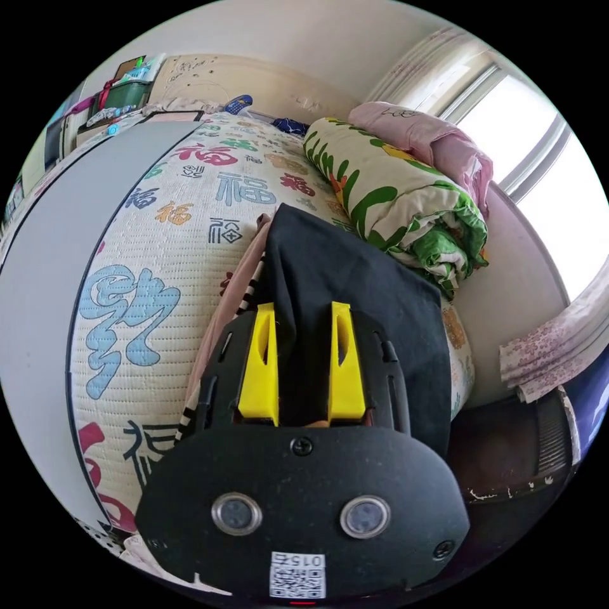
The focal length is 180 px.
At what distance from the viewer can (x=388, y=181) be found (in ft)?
1.012

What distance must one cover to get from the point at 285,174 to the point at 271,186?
135mm

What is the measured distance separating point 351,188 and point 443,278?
361mm

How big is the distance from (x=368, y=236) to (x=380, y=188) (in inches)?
4.64

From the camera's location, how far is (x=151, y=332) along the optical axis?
0.149 metres

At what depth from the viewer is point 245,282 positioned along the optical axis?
18.7cm

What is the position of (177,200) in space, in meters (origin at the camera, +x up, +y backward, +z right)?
(0.188, -0.234, -0.216)

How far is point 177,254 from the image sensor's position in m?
0.199

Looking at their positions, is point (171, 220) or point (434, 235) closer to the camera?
point (171, 220)

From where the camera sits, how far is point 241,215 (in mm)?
283

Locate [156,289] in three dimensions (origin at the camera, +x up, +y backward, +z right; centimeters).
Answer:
(2.2, -16.8, -17.0)

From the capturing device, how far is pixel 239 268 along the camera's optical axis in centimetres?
19.6

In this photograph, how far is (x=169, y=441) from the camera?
0.113 metres

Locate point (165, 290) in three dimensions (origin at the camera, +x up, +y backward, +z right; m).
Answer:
(0.020, -0.173, -0.158)

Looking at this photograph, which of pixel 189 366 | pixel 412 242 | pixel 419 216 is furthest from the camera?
pixel 412 242

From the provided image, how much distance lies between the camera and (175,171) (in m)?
0.264

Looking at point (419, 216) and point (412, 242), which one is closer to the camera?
point (419, 216)

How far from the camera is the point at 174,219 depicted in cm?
21.7

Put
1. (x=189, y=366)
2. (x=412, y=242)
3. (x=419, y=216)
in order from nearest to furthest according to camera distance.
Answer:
(x=189, y=366) < (x=419, y=216) < (x=412, y=242)

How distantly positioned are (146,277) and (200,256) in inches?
3.01

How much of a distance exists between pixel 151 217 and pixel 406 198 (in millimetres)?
458

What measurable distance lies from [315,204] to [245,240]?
27.9 cm

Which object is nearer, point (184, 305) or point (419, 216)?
point (184, 305)
